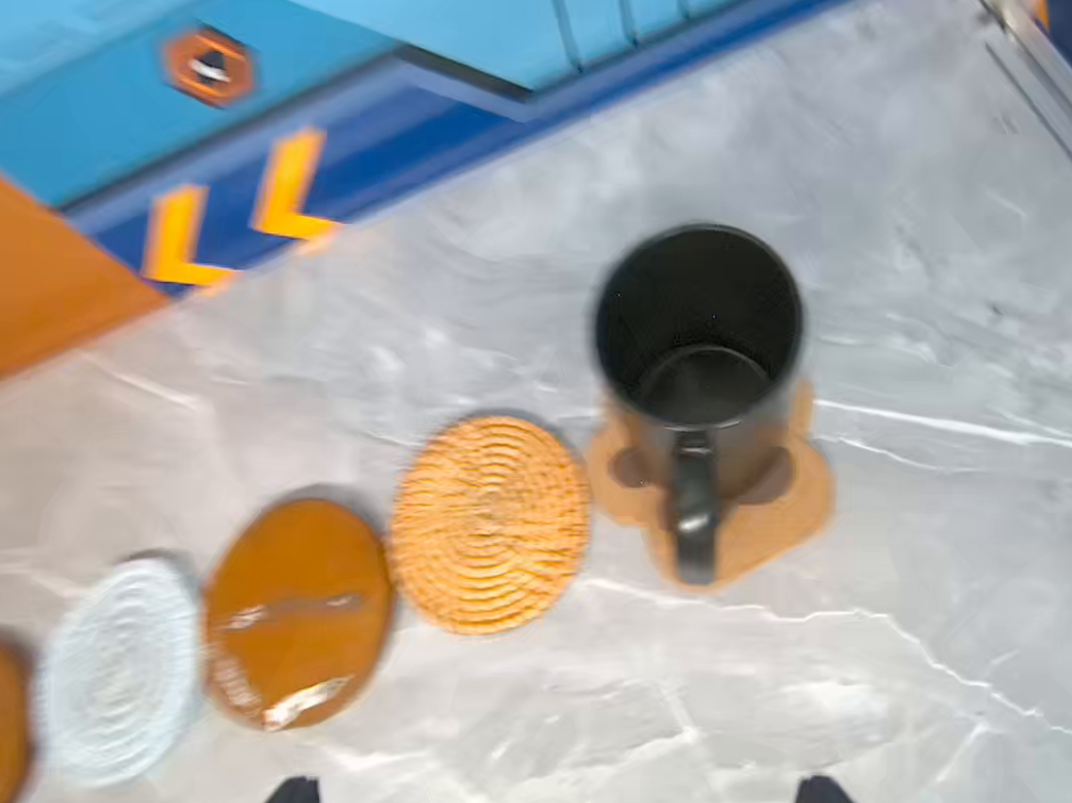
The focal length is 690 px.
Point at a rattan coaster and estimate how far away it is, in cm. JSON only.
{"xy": [491, 517], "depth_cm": 35.5}
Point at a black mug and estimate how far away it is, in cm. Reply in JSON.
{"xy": [697, 328], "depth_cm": 31.9}
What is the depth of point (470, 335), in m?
0.405
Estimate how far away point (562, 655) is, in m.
0.329
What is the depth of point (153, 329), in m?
0.466
